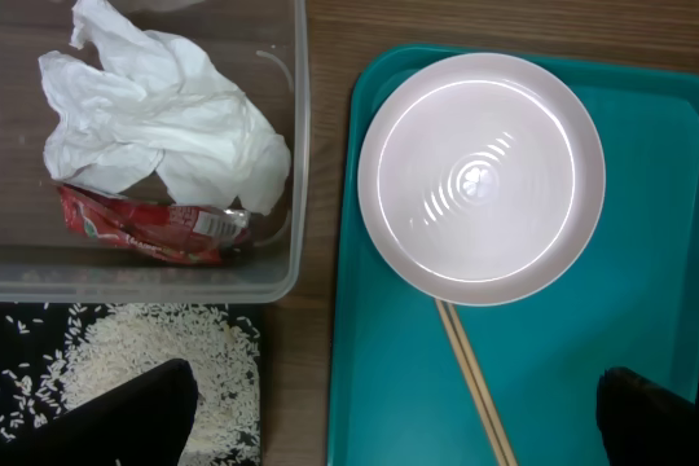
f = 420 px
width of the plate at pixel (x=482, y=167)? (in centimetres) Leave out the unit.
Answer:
18.6
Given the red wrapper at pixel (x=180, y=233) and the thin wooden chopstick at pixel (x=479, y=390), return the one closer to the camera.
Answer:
red wrapper
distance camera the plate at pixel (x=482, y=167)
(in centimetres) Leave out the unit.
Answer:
32.7
